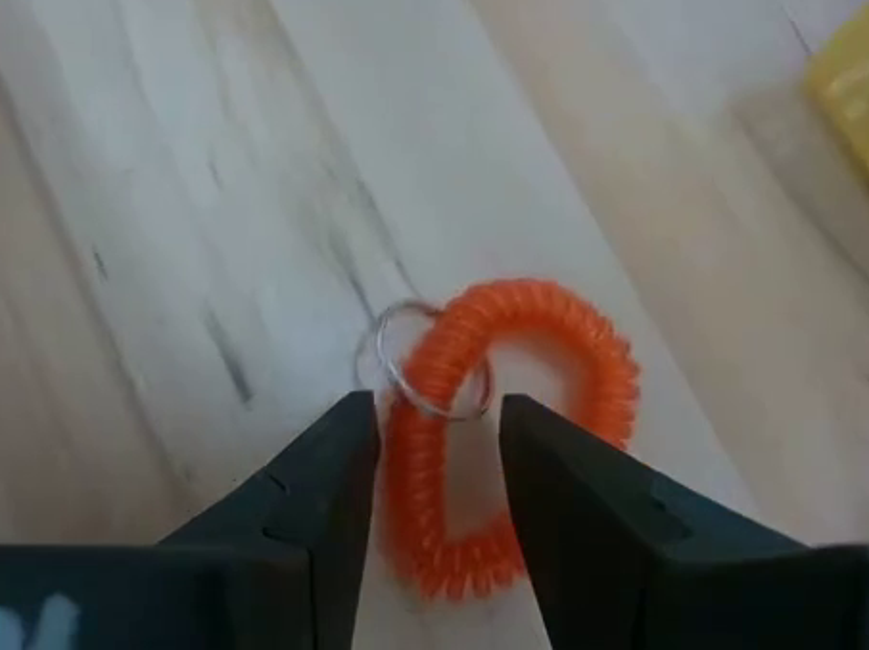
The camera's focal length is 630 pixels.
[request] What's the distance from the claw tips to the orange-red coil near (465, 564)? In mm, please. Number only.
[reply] 25
